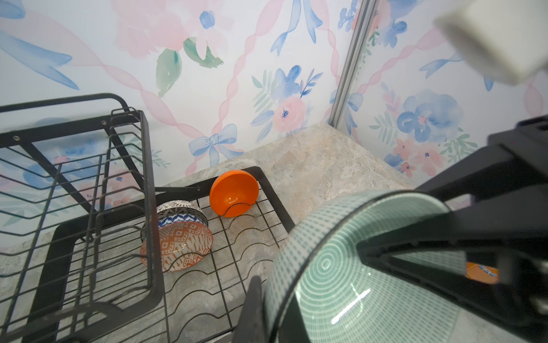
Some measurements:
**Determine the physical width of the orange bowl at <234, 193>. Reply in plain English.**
It's about 113 mm across.

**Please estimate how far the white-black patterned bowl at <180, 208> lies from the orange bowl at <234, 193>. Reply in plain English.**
My estimate is 131 mm.

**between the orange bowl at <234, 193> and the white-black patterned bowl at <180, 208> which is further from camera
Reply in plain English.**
My answer is the orange bowl.

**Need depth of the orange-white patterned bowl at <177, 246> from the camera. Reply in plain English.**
Roughly 384 mm from the viewpoint.

